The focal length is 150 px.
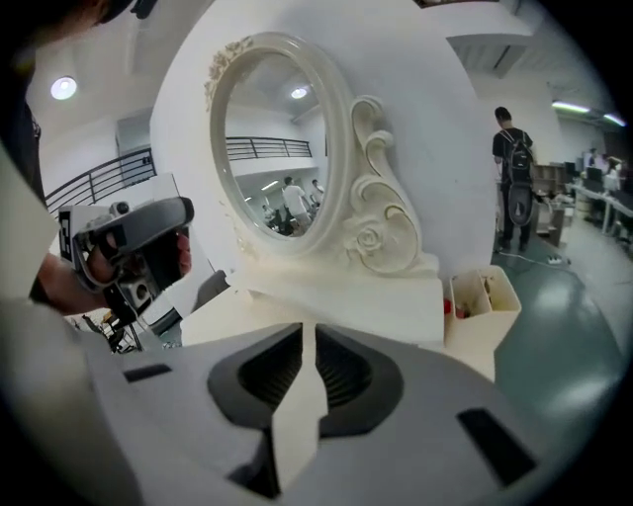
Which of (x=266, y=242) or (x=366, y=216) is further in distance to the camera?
(x=266, y=242)

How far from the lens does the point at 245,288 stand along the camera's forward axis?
0.505m

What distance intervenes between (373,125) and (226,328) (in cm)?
67.1

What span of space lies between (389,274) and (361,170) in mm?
204

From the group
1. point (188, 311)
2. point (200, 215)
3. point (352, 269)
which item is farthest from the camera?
point (188, 311)

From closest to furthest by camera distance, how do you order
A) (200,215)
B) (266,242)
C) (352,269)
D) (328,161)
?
(328,161) < (352,269) < (266,242) < (200,215)

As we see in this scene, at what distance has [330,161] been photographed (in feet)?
0.794

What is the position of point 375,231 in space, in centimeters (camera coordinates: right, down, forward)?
(11.3, -3.7, 25.8)

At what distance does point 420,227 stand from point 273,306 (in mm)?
471

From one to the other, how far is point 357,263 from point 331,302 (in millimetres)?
102

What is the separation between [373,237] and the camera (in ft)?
0.860

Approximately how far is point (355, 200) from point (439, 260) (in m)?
0.201

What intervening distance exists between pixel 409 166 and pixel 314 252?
279mm

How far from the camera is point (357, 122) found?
0.613ft

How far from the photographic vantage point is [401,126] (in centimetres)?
17.4

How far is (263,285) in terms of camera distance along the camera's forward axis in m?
0.468

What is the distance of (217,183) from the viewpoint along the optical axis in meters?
0.477

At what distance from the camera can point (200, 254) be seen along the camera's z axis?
1.397 m

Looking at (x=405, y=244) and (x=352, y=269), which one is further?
(x=352, y=269)

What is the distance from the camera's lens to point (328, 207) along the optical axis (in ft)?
0.951

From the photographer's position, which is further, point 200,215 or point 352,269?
point 200,215

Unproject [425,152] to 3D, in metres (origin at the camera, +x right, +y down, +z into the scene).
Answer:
(0.176, -0.156, 0.176)

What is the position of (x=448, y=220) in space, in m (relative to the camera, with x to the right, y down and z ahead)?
(0.232, -0.053, 0.202)
